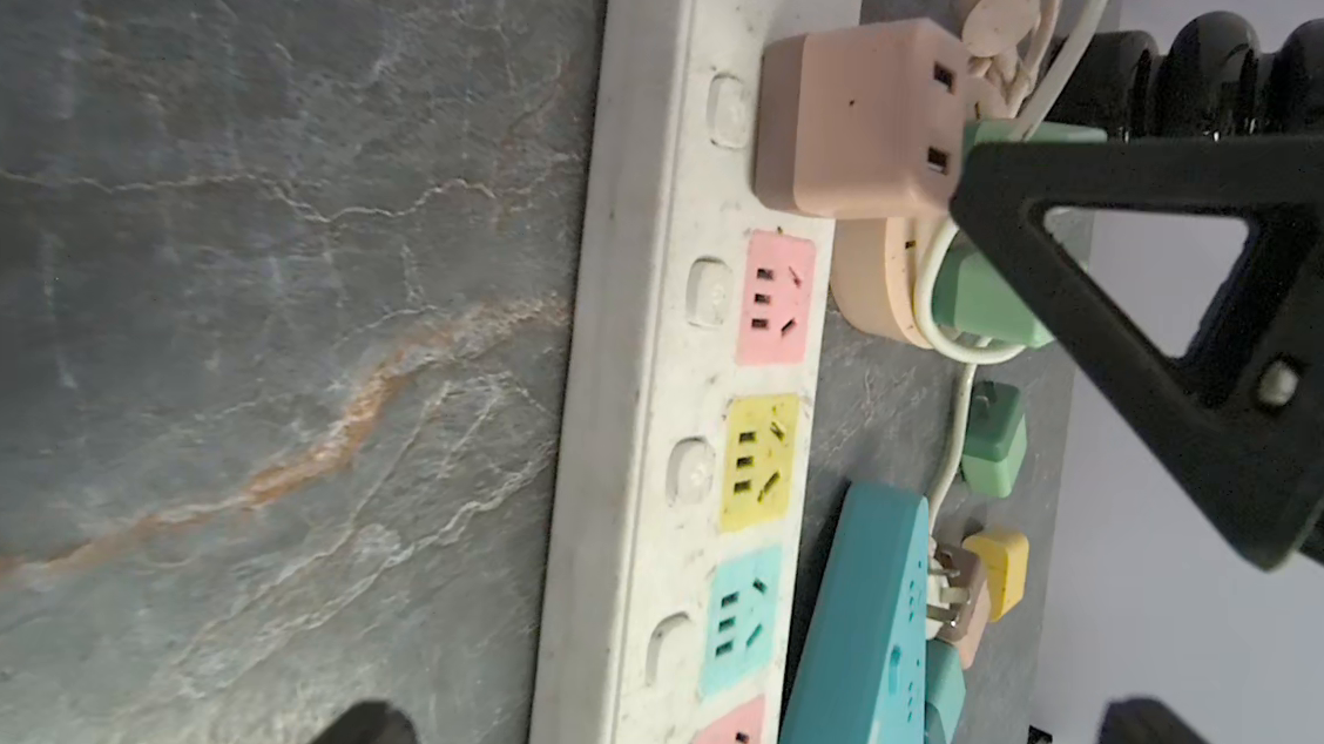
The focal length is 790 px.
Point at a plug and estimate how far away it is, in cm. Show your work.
Location: (867, 92)
Edge pixels: (757, 119), (968, 119)
Size in the image = 968 − 757 = 211 px
Physical size ≈ 5.0 cm
Distance = focal length × physical size ÷ size in the image = 790 × 5.0 ÷ 211 = 18.7 cm
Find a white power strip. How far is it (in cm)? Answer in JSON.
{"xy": [688, 419], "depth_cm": 18.9}
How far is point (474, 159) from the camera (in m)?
0.170
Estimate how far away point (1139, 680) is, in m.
0.675
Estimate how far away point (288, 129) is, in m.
0.139
